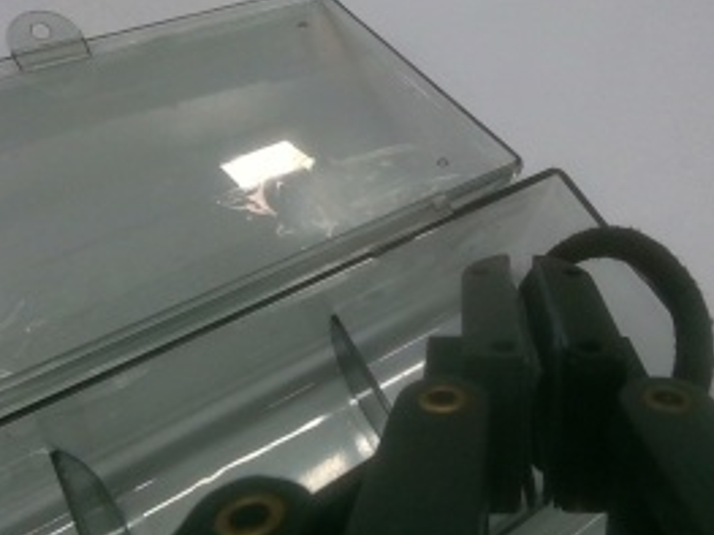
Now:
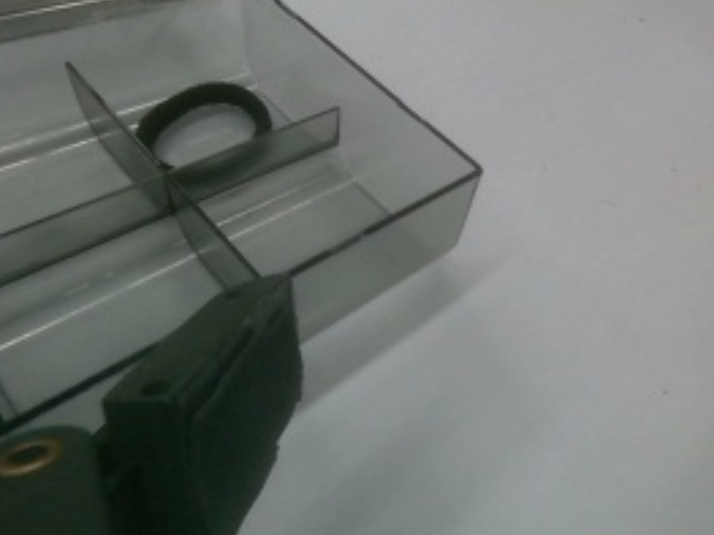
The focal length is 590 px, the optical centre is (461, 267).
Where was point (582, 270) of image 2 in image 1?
out of view
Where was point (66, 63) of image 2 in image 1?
[330, 312]
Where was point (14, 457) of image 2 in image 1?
on the gripper
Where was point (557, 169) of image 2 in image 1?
out of view
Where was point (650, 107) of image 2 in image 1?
out of view
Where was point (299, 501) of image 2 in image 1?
out of view
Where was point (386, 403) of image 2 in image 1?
out of view
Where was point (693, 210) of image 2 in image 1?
out of view
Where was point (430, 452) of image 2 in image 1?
out of view
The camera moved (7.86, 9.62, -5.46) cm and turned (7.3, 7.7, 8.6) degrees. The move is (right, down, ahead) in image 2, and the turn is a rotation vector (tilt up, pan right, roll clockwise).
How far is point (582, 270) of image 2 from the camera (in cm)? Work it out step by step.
In image 1: out of view, so can't triangulate
Depth by eye ≈ 20.9 cm
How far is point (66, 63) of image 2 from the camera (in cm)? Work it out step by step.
In image 1: (330, 312)
Lens distortion: small
Corrected for the turn = (330, 312) rotated by (-7.3, -7.7, -8.6) degrees = (255, 419)
Parallax in y = 419 - 63 = 356 px
Pixels from centre = 419 - 267 = 152 px
Depth = (focal length * move down - pixels from centre * move ahead) / parallax = (590 * 9.62 - 152 * (-5.46)) / 356 = (5675.8 - (-829.92)) / 356 = 6505.72 / 356 = 18.3 cm
